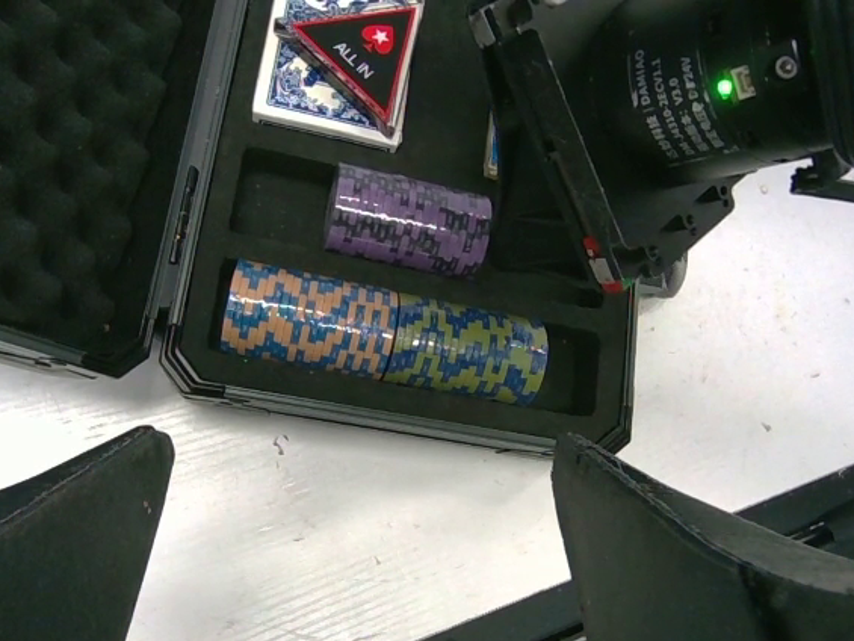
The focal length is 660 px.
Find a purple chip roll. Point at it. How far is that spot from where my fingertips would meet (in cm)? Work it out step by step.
Where the fingertips would meet: at (357, 445), depth ≈ 14.9 cm
Purple chip roll: at (408, 222), depth ≈ 27.2 cm
Forward = object depth - fingertip depth = 27.2 - 14.9 = 12.3 cm
Right of the fingertips ≈ 1.7 cm
Down from the fingertips ≈ -7.8 cm
Straight-line distance = sqrt(forward^2 + right^2 + down^2) = sqrt(12.3^2 + 1.7^2 + (-7.8)^2) = 14.7 cm
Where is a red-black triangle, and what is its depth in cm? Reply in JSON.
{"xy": [358, 44], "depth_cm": 28.6}
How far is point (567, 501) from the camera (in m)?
0.136
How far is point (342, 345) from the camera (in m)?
0.261
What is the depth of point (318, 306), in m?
0.258
